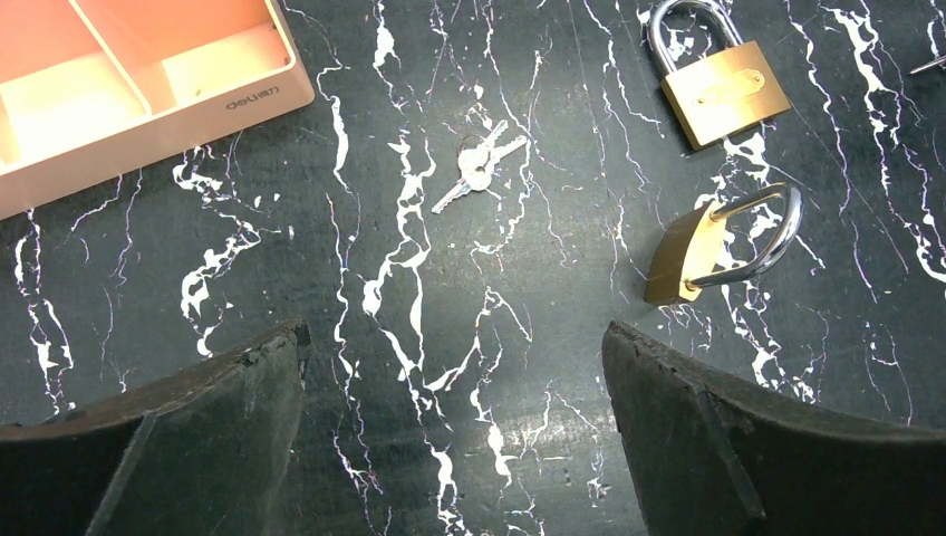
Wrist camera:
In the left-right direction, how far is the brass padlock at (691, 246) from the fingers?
right 0.123 m
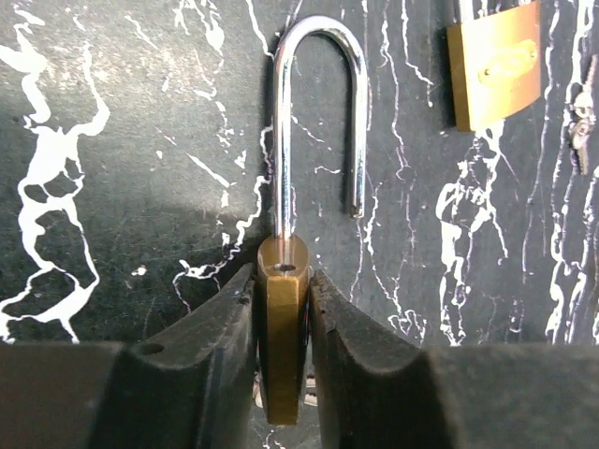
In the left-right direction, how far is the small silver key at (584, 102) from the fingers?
right 0.213 m
